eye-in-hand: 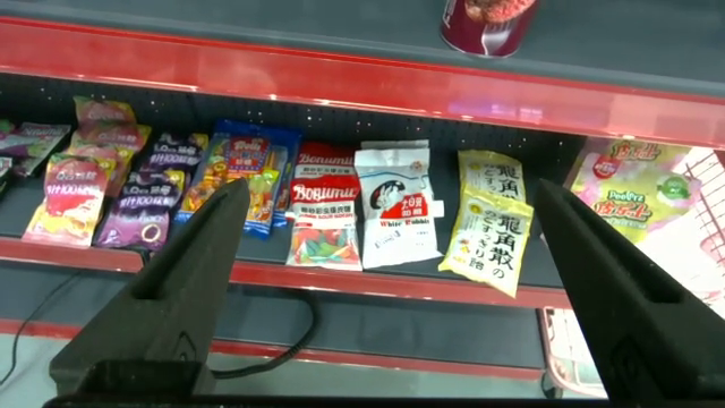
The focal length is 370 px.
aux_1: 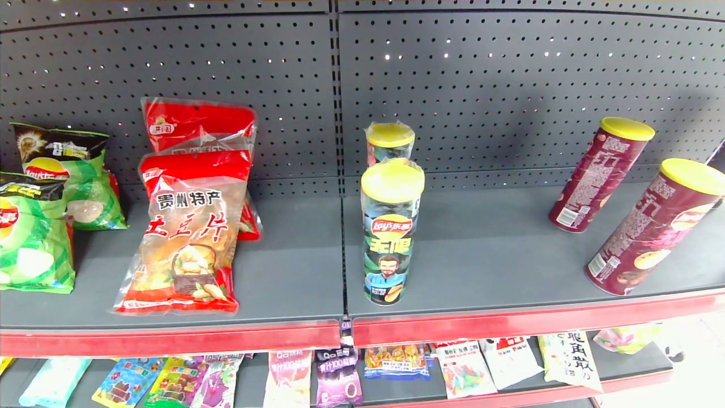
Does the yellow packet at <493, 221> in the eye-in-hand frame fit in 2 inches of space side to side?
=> No.
